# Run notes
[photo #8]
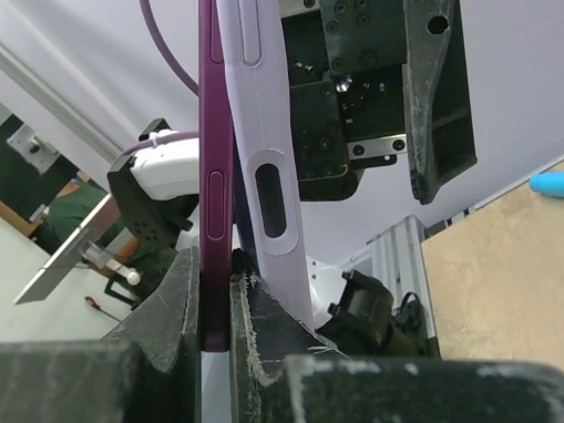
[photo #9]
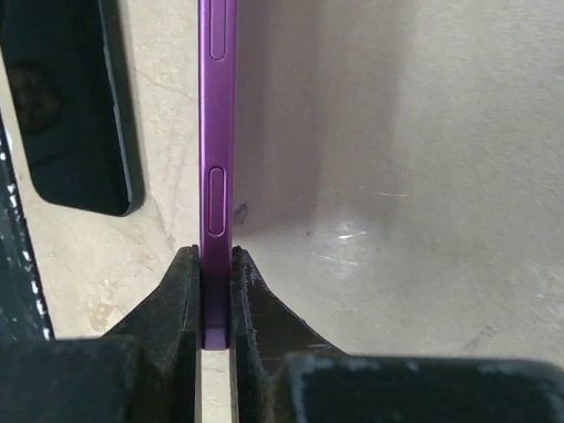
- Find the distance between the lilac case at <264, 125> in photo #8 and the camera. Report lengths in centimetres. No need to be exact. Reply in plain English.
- The lilac case at <264, 125> in photo #8 is at a depth of 11 cm.
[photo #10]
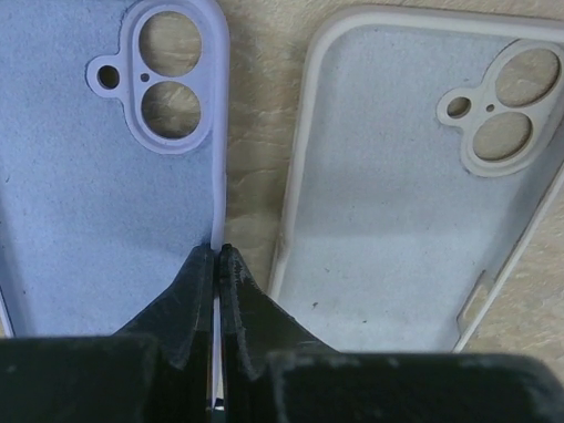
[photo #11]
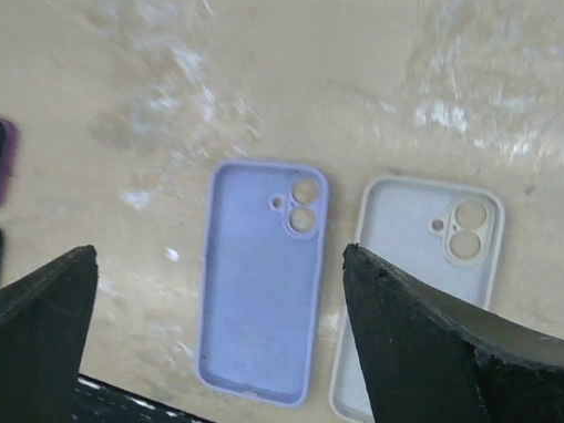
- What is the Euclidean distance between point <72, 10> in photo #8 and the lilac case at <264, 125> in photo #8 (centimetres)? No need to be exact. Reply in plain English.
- The 3D distance between point <72, 10> in photo #8 and the lilac case at <264, 125> in photo #8 comes to 85 cm.
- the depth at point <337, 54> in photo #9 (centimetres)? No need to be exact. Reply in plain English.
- Point <337, 54> in photo #9 lies at roughly 15 cm from the camera.
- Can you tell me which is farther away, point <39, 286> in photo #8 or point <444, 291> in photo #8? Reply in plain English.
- Of point <39, 286> in photo #8 and point <444, 291> in photo #8, the one sitting further away is point <39, 286> in photo #8.
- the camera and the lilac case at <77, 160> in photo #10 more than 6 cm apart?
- yes
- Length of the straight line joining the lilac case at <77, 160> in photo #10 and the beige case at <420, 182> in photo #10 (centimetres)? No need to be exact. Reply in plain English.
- The direct distance between the lilac case at <77, 160> in photo #10 and the beige case at <420, 182> in photo #10 works out to 11 cm.
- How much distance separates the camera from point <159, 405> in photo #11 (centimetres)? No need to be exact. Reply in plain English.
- The camera sees point <159, 405> in photo #11 at a depth of 34 cm.
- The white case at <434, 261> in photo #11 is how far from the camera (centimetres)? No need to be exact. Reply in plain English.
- The distance between the lens and the white case at <434, 261> in photo #11 is 29 cm.
